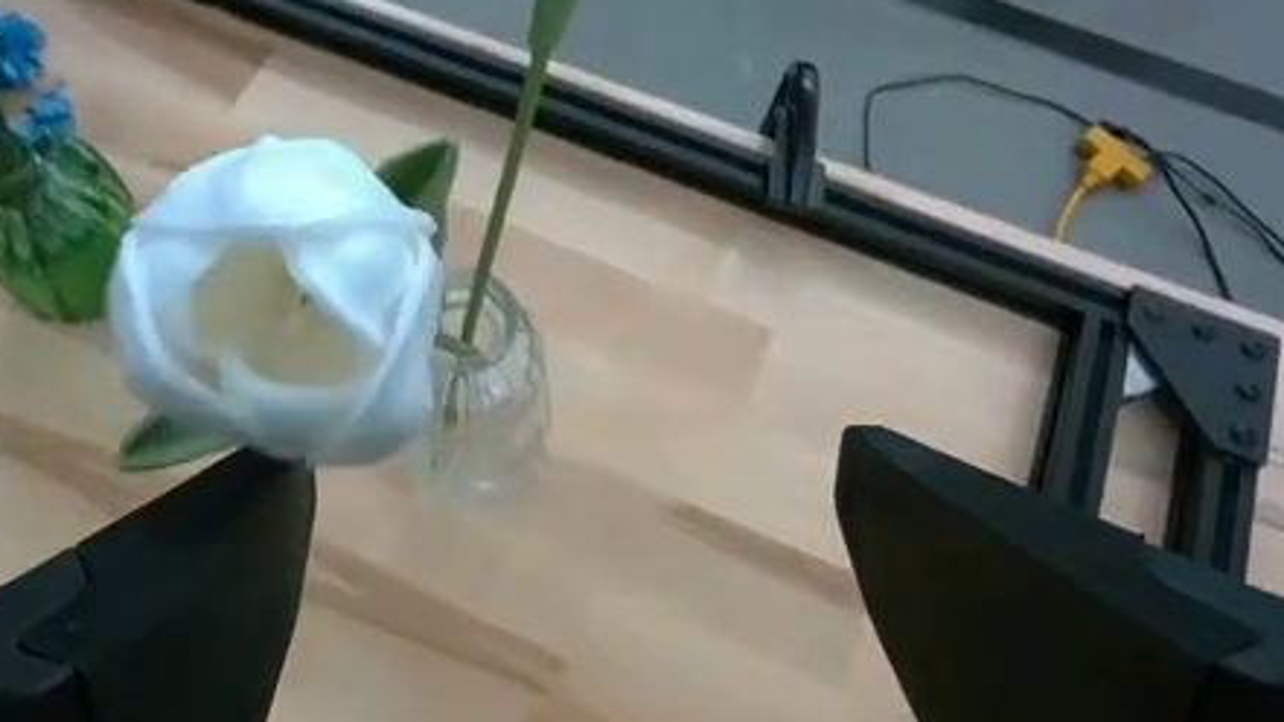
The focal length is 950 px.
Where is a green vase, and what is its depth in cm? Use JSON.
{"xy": [45, 211], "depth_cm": 37.1}
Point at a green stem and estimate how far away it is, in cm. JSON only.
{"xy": [478, 278], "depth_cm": 29.4}
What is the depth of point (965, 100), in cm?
153.6
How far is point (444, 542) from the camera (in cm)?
37.4
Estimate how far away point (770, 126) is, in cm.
45.5
